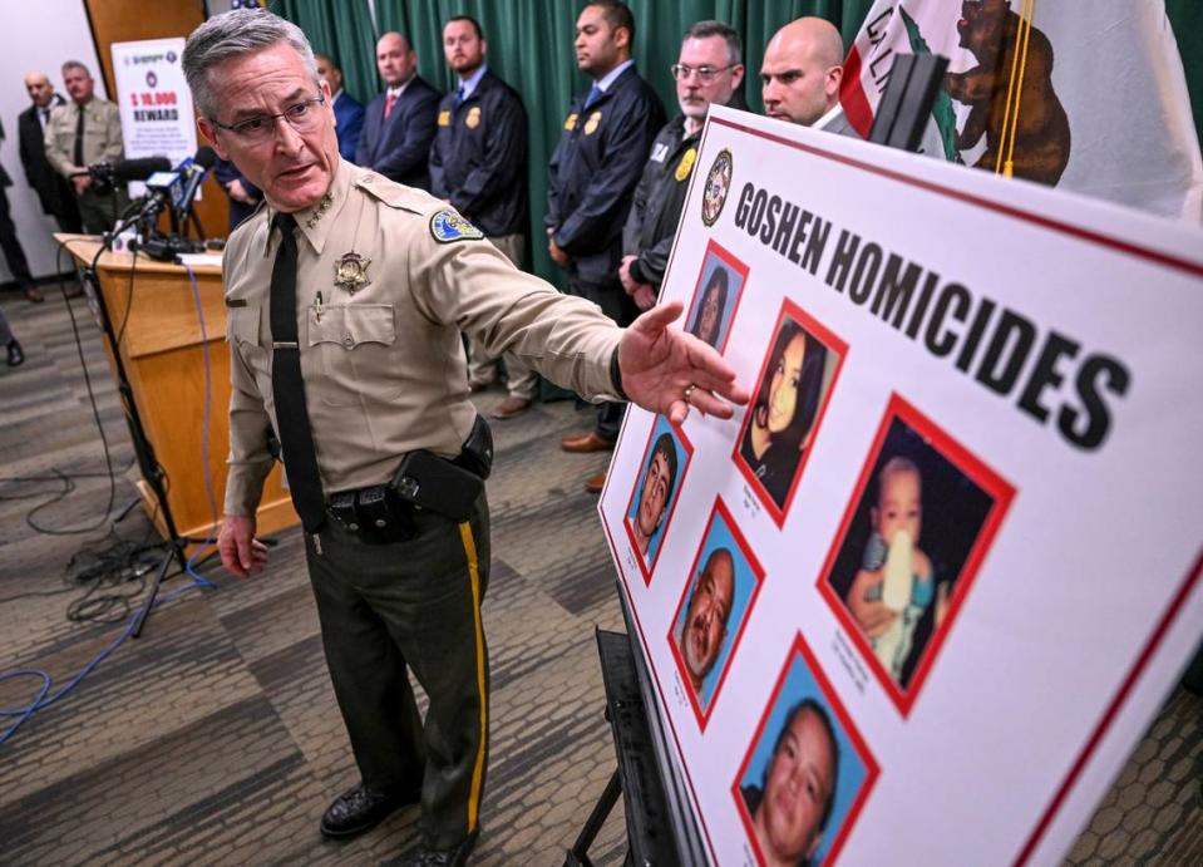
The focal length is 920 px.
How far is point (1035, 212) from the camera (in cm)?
66.3
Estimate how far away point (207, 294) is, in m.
2.705
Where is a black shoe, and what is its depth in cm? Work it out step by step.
Location: (363, 809)
Edge pixels: (321, 826), (420, 789)
Apparent span = √((420 − 321)² + (826 − 789)²) = 106 px
True span ≈ 21.7 cm
Depth = focal length × true span / apparent span = 920 × 21.7 / 106 = 188.3 cm
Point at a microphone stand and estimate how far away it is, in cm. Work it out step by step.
Location: (136, 422)
Edge pixels: (105, 234), (139, 632)
Apparent span = √((139 − 105)² + (632 − 234)²) = 399 px
True span ≈ 121.1 cm
Depth = focal length × true span / apparent span = 920 × 121.1 / 399 = 279.2 cm
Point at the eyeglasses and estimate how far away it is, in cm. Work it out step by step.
Location: (269, 122)
Edge pixels: (218, 128), (320, 112)
Apparent span = √((320 − 218)² + (128 − 112)²) = 103 px
True span ≈ 15.0 cm
Depth = focal length × true span / apparent span = 920 × 15.0 / 103 = 134.0 cm
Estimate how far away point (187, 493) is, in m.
2.878
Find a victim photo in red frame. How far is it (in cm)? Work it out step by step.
Location: (911, 547)
Edge pixels: (901, 713), (933, 424)
Apparent span = √((933 − 901)² + (713 − 424)²) = 291 px
True span ≈ 22.8 cm
Depth = focal length × true span / apparent span = 920 × 22.8 / 291 = 72.1 cm
